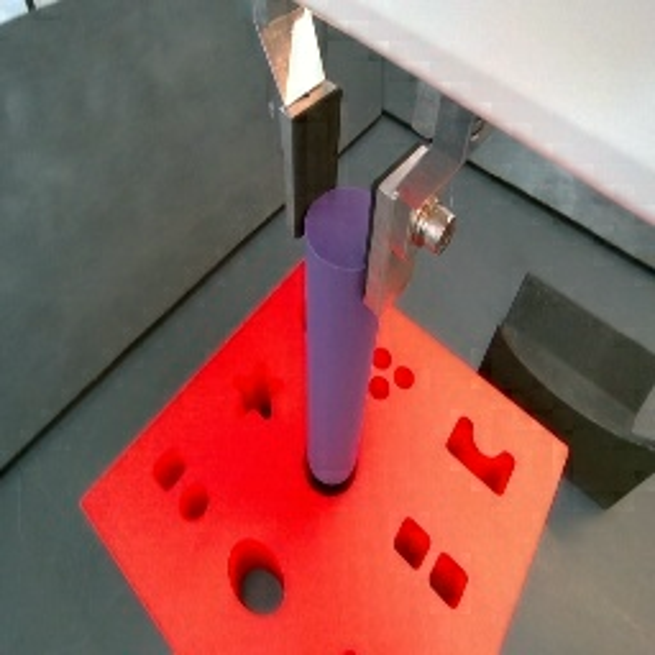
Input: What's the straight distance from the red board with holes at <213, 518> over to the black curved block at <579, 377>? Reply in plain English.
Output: The straight-line distance between the red board with holes at <213, 518> and the black curved block at <579, 377> is 31.7 cm.
